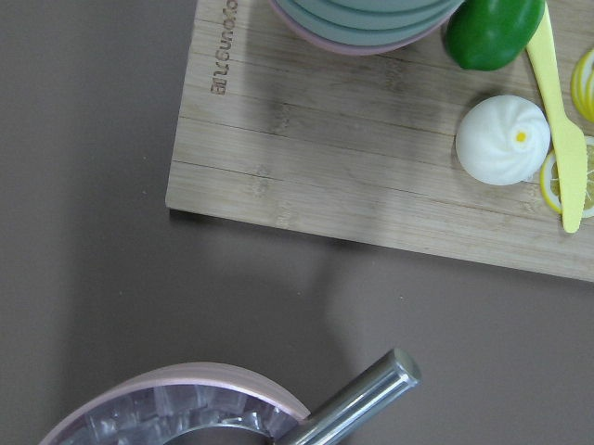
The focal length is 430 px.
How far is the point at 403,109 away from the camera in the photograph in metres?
0.301

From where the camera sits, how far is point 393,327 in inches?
12.89

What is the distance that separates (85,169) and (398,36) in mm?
234

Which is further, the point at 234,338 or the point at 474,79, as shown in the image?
the point at 234,338

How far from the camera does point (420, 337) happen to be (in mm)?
328

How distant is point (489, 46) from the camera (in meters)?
0.263

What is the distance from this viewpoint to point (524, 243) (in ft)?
1.025

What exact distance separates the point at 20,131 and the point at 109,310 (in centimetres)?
14.6

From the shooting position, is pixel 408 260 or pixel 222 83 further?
pixel 408 260

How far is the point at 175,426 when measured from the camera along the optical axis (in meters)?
0.250

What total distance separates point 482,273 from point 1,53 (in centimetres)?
38.9

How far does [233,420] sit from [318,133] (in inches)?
7.57

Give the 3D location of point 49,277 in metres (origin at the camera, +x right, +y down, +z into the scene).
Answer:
(-0.185, 0.042, 0.320)

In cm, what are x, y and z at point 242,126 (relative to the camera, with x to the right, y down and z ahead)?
(-3.9, -6.6, 29.9)

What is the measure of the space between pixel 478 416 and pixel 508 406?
0.024 metres

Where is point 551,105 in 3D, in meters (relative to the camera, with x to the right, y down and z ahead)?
(0.178, -0.082, 0.301)

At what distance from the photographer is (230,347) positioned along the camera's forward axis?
32.6 cm

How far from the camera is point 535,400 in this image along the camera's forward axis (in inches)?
13.13

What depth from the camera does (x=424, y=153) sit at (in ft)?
0.997

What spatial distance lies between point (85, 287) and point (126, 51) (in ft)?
0.579
